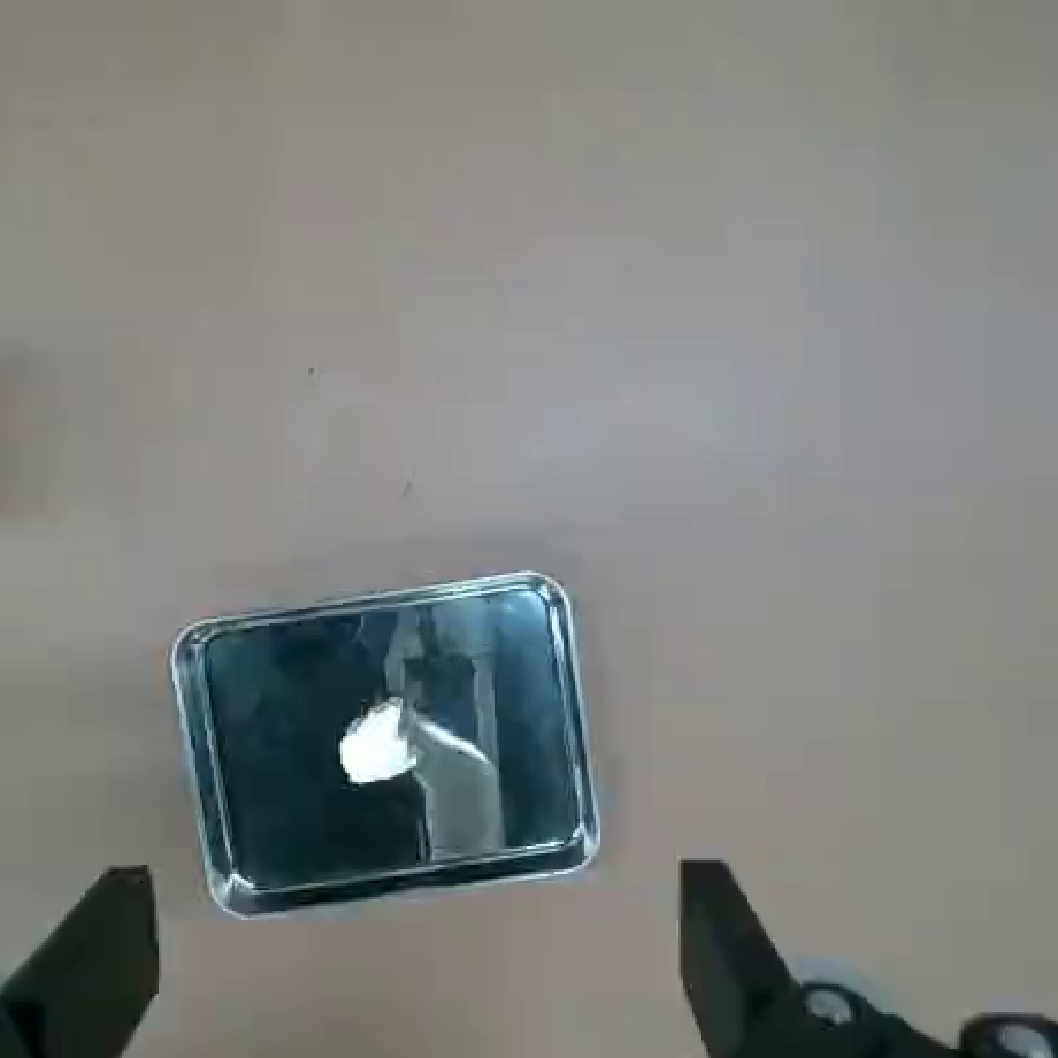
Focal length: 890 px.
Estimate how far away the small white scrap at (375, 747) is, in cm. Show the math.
Physical span ≈ 4.8 cm
Edges: (368, 712), (382, 781)
Apparent span = √((382 − 368)² + (781 − 712)²) = 70 px
Depth = focal length × physical span ÷ apparent span = 890 × 4.8 ÷ 70 = 61.0 cm
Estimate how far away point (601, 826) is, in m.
0.607
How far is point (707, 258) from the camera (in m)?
0.590
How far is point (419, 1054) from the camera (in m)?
0.614
